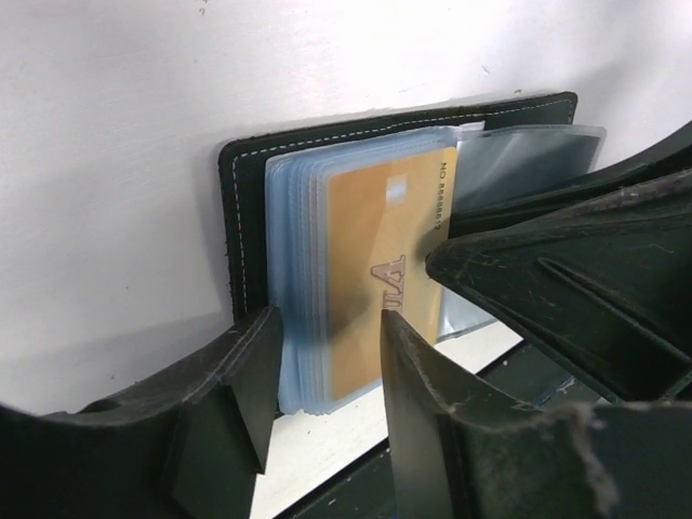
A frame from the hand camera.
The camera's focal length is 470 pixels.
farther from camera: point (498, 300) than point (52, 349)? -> yes
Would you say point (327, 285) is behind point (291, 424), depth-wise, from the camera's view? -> no
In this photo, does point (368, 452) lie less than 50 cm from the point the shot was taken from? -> yes
